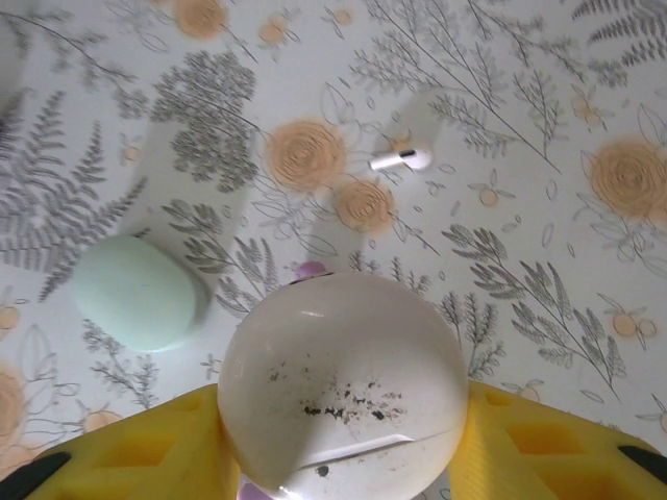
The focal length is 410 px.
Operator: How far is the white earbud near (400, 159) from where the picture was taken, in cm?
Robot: 20.2 cm
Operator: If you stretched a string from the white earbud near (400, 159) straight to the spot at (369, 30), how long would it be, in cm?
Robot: 8.7 cm
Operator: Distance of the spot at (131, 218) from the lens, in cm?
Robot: 20.7 cm
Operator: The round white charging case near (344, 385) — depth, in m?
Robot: 0.070 m
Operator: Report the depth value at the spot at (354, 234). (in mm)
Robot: 205 mm
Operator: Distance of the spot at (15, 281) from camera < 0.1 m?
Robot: no
